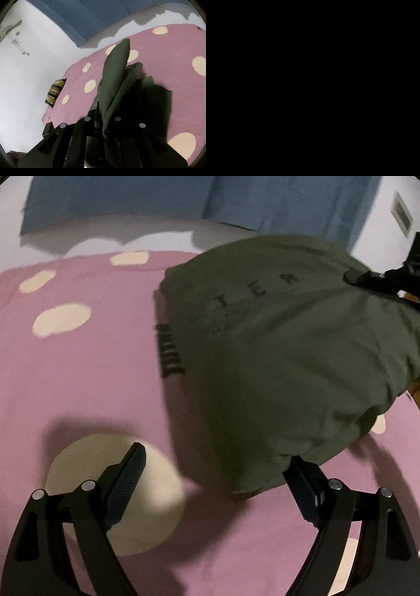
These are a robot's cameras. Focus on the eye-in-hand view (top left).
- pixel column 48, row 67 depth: 108.2 centimeters
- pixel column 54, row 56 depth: 116.0 centimeters
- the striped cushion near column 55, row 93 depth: 81.2 centimeters
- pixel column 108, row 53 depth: 52.5 centimeters
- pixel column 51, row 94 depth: 81.0 centimeters
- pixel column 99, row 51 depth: 64.6 centimeters
